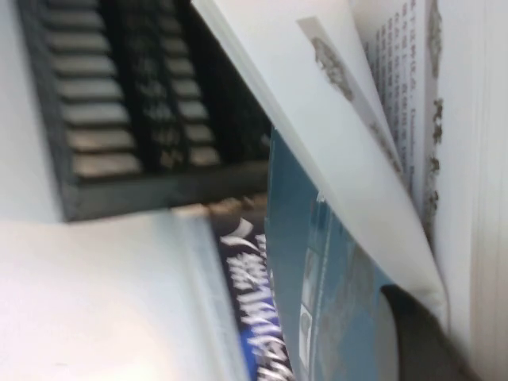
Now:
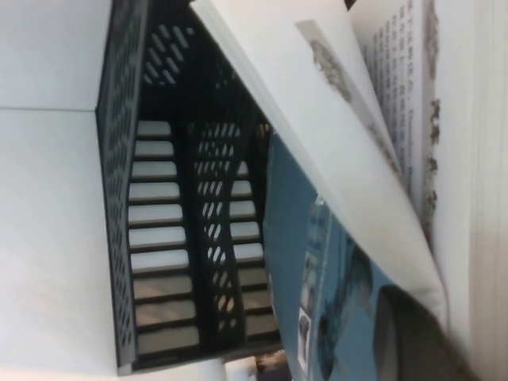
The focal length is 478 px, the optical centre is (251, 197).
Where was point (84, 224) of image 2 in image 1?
[15, 86]
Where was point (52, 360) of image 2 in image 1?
out of view
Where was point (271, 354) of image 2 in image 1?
[222, 205]
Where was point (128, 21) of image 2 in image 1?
out of view
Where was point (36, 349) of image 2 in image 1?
out of view
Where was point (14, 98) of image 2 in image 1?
out of view
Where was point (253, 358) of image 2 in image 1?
[205, 208]
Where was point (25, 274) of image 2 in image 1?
out of view
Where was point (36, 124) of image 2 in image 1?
out of view
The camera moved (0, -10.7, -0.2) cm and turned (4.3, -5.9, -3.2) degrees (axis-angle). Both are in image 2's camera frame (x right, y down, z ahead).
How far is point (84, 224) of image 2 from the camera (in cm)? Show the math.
In image 1: (15, 86)
Lens distortion: small
Without the rotation = (15, 86) rotated by (-4.3, 5.9, 3.2) degrees = (82, 116)
Parallax in y = 116 - 224 = -108 px
Pixels from centre = 116 - 197 = -81 px
Depth = (focal length * move down - pixels from centre * move ahead) / parallax = (478 * (-10.7) - (-81) * (-0.2)) / (-108) = (-5114.6 - 16.2) / (-108) = -5130.8 / (-108) = 47.5 cm
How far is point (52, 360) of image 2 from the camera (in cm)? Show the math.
In image 1: out of view, so can't triangulate
Estimated depth: about 42.0 cm
